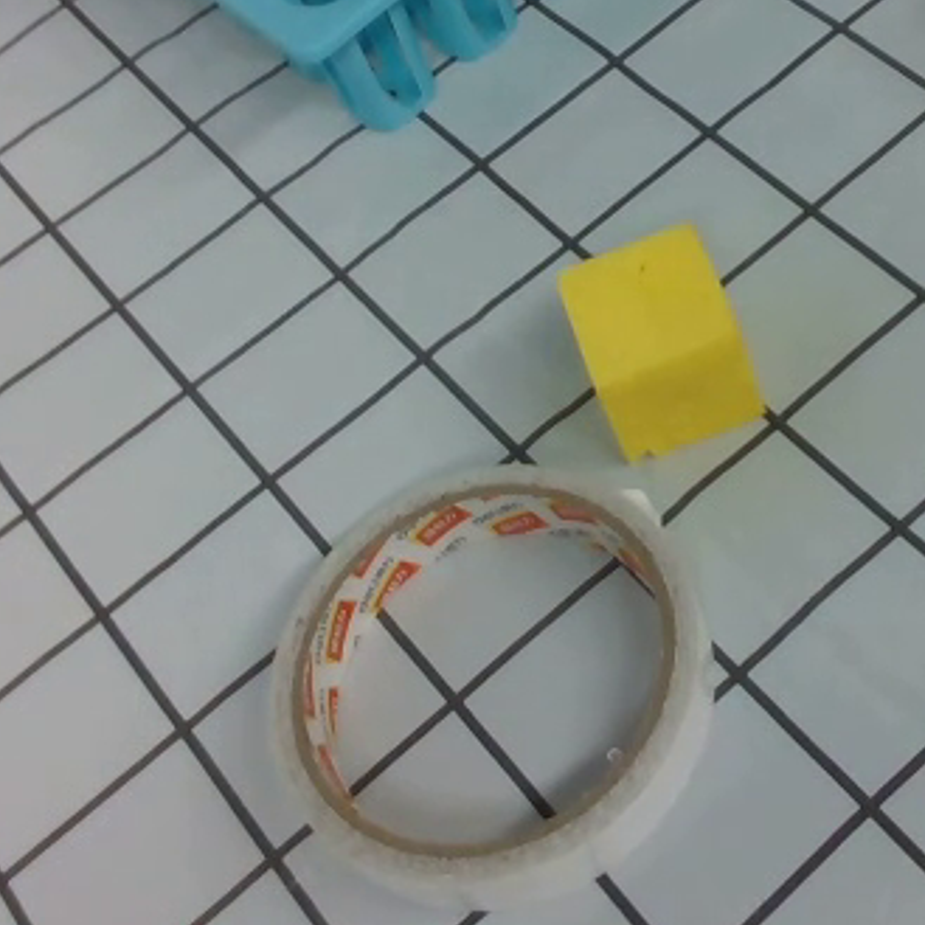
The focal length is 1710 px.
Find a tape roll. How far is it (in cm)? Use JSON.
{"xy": [428, 527], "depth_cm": 38.1}
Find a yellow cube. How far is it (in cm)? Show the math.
Location: (664, 352)
Edge pixels: (625, 249), (698, 441)
Size in the image = √((698 − 625)² + (441 − 249)²) = 205 px
True size ≈ 4.7 cm
Distance = focal length × true size ÷ size in the image = 1710 × 4.7 ÷ 205 = 39.2 cm
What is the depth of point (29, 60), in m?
0.521
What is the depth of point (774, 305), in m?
0.414
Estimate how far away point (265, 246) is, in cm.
45.8
